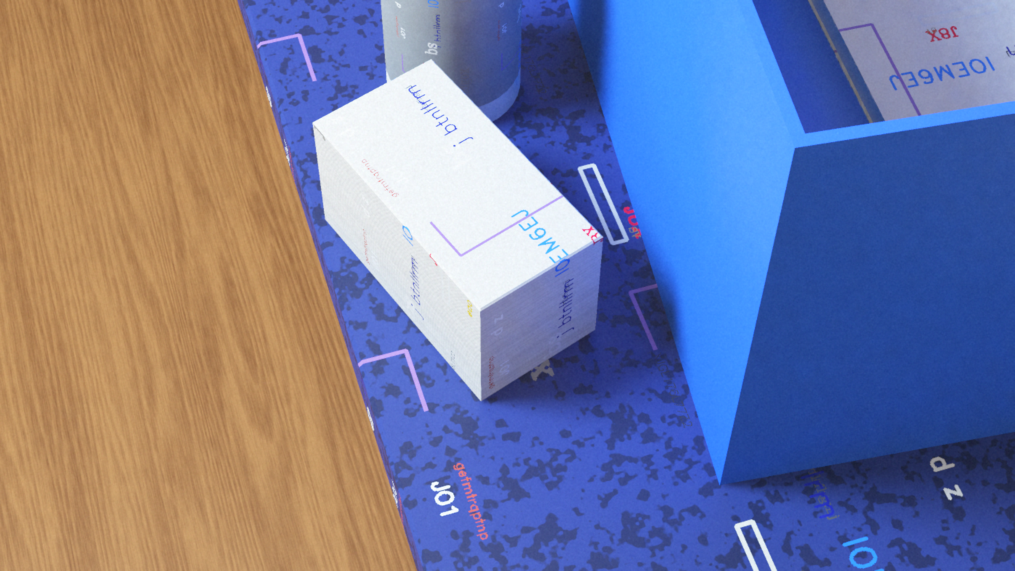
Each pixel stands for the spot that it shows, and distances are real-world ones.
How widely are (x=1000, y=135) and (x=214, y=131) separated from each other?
1576 mm

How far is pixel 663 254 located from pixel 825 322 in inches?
5.36

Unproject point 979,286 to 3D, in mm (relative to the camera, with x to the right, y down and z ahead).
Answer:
(174, 0, 635)

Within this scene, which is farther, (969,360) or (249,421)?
(249,421)

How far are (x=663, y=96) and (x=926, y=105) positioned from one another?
0.574 feet

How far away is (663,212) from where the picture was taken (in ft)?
2.446

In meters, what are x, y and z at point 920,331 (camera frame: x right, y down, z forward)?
(0.156, 0.017, 0.653)

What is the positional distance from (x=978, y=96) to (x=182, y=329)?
1216 mm

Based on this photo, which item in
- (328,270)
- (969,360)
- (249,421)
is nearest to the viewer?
(969,360)

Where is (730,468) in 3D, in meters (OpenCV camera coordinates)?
(0.092, 0.076, 0.712)

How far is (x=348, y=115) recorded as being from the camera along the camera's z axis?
74.7cm

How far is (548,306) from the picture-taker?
72.3 centimetres

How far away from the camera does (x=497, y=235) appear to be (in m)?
0.710

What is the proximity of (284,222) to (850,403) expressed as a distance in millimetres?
1345

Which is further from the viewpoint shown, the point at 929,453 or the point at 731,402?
the point at 929,453

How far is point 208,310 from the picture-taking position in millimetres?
1898

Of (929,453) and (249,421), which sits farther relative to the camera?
(249,421)

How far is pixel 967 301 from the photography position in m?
0.642

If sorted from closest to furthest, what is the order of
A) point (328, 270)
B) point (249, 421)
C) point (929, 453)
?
point (929, 453) → point (328, 270) → point (249, 421)

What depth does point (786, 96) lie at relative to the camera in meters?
0.555

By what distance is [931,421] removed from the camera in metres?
0.715

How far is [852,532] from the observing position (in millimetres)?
711

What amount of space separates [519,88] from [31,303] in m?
1.184
